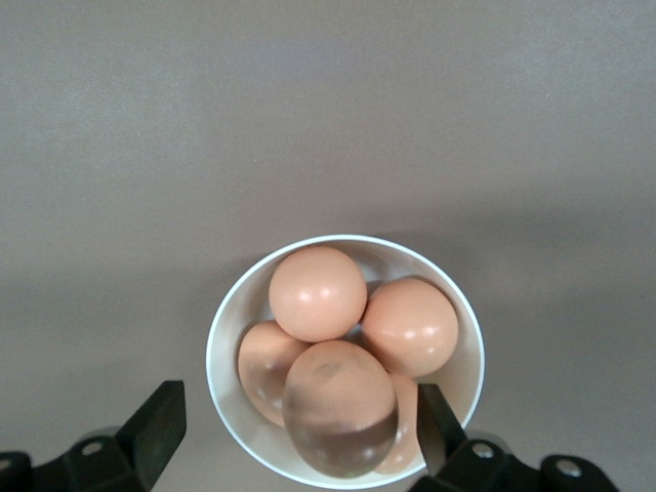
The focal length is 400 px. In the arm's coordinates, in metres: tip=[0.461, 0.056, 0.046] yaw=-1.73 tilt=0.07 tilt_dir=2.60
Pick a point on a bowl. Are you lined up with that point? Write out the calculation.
Bowl: pixel (229, 349)
Where the gripper would land: (304, 391)
Offset right in the image ≈ -0.036 m
Offset up in the image ≈ 0.009 m
Image right, in the arm's axes = (cos(yaw), sin(yaw)) = (cos(-1.73), sin(-1.73)) = (-0.159, -0.987)
Image up, in the arm's axes = (-sin(yaw), cos(yaw)) = (0.987, -0.159)
Move = offset right * image right + offset up * image up = -0.036 * (-0.159, -0.987) + 0.009 * (0.987, -0.159) = (0.015, 0.034) m
Goal = tip + move = (0.461, 0.056) + (0.015, 0.034) = (0.476, 0.090) m
Distance to move = sqrt(0.015^2 + 0.034^2) = 0.037 m
Lined up (within 0.02 m)? 0.037 >= 0.02, so no
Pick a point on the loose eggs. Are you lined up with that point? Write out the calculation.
Loose eggs: pixel (334, 353)
Where the gripper would land: (304, 391)
Offset right in the image ≈ 0.013 m
Offset up in the image ≈ 0.021 m
Image right, in the arm's axes = (cos(yaw), sin(yaw)) = (cos(-1.73), sin(-1.73)) = (-0.159, -0.987)
Image up, in the arm's axes = (-sin(yaw), cos(yaw)) = (0.987, -0.159)
Move = offset right * image right + offset up * image up = 0.013 * (-0.159, -0.987) + 0.021 * (0.987, -0.159) = (0.019, -0.016) m
Goal = tip + move = (0.461, 0.056) + (0.019, -0.016) = (0.480, 0.040) m
Distance to move = sqrt(0.019^2 + (-0.016)^2) = 0.025 m
Lined up (within 0.02 m)? 0.025 >= 0.02, so no
